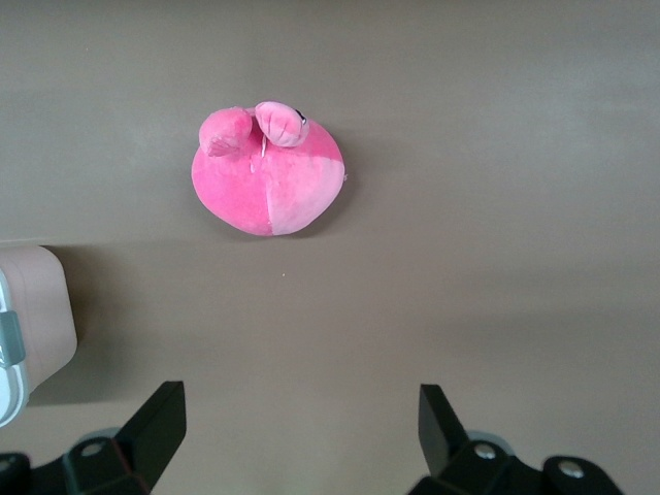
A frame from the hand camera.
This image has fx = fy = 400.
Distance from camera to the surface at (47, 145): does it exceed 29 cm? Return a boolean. true
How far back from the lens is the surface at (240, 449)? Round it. about 64 cm
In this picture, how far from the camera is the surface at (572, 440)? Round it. about 61 cm
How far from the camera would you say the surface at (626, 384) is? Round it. about 59 cm
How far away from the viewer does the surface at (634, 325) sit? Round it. about 58 cm
